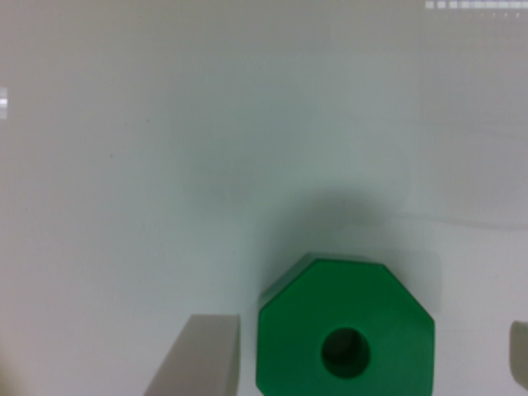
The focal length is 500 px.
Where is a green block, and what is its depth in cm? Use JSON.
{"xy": [340, 347], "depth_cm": 19.8}
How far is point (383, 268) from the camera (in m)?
0.17
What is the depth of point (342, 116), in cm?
20.2
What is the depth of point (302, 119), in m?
0.20
